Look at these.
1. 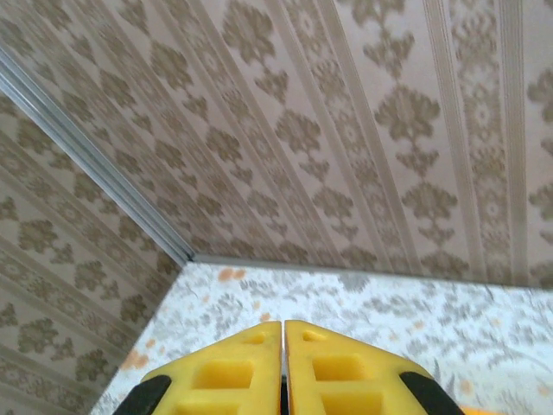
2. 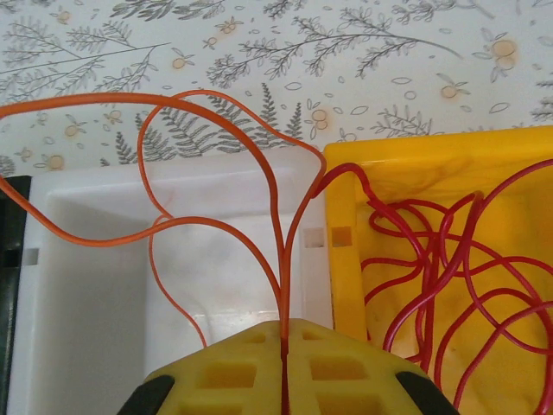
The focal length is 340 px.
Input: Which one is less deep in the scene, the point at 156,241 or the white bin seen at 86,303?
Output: the white bin seen at 86,303
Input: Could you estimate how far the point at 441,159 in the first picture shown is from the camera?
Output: around 0.386 meters
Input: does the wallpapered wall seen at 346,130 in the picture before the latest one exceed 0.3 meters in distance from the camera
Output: yes
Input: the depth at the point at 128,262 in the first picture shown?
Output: around 0.796 meters
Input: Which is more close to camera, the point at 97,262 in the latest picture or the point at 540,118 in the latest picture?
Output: the point at 97,262 in the latest picture
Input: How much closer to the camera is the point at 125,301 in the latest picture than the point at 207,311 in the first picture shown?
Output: 0.532 meters
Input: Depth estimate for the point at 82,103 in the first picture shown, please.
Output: around 0.606 meters
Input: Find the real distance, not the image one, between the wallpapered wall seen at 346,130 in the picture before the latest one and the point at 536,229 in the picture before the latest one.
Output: around 0.257 meters
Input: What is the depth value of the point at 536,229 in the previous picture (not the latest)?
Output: around 0.400 meters
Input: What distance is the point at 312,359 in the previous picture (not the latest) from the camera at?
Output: around 0.070 meters
